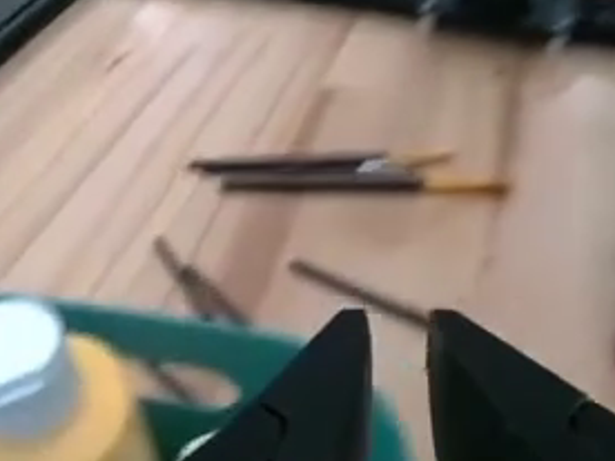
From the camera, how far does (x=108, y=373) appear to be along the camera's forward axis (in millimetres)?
198

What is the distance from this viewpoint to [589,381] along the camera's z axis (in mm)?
356

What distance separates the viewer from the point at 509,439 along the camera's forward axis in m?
0.068

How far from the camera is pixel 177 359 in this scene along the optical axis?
9.75 inches

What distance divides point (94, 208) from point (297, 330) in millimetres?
158

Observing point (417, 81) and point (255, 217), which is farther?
point (417, 81)

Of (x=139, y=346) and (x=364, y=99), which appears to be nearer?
(x=139, y=346)

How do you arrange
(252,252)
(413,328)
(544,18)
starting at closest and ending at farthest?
(413,328)
(252,252)
(544,18)

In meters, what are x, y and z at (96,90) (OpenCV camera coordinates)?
(-0.157, -0.105, 0.543)

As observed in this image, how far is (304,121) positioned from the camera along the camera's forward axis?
0.512 meters

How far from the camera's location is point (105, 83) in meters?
0.548

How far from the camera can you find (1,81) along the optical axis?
0.551 metres

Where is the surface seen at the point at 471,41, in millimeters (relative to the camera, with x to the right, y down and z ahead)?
(135, -156, 588)

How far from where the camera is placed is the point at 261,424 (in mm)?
70

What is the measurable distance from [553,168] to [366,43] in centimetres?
19.8

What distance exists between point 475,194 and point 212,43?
26.3 centimetres

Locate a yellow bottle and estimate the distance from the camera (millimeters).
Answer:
(34, 406), 174 millimeters

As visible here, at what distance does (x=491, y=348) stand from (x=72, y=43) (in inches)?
22.48
